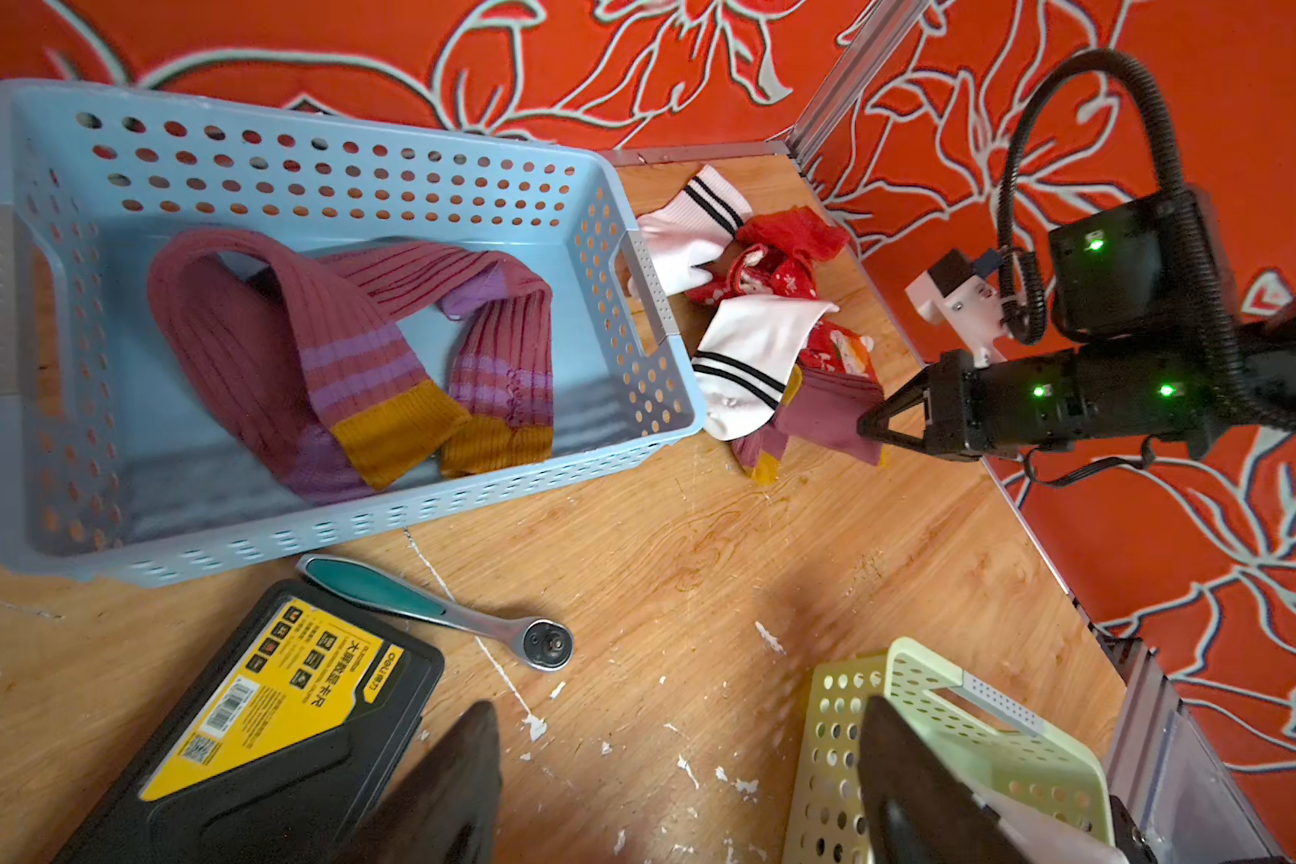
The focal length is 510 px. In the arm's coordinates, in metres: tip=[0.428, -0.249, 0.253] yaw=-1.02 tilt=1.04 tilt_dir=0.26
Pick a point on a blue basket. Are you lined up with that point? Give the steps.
Blue basket: pixel (119, 486)
Where the gripper would land if lowered straight down: (491, 729)
Offset right in the picture ≈ -0.183 m
Offset up in the picture ≈ 0.091 m
Picture right, in the arm's axes = (cos(yaw), sin(yaw)) = (cos(-1.02), sin(-1.02)) = (0.523, -0.852)
Picture up, in the arm's axes = (-sin(yaw), cos(yaw)) = (0.852, 0.523)
Move = offset right * picture right + offset up * picture up = -0.183 * (0.523, -0.852) + 0.091 * (0.852, 0.523) = (-0.018, 0.204) m
Goal = tip + move = (0.428, -0.249) + (-0.018, 0.204) = (0.410, -0.045) m
Length of the move = sqrt((-0.018)^2 + 0.204^2) = 0.205 m
Lined up (within 0.02 m)? 0.205 >= 0.02, so no
